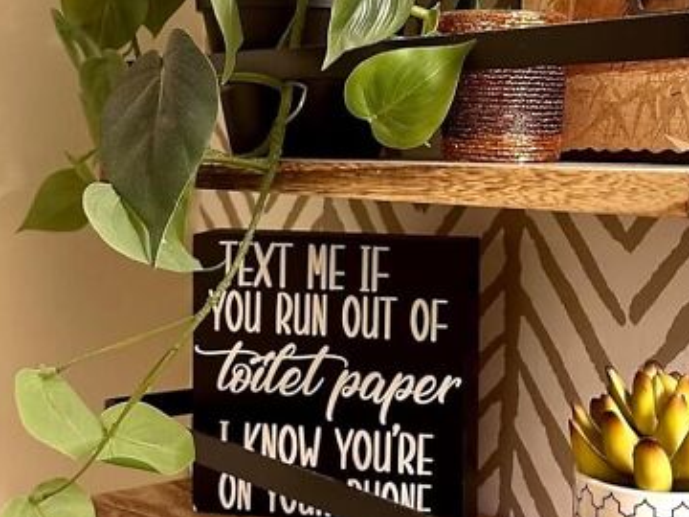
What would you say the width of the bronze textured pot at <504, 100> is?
It measures about 6.8 cm.

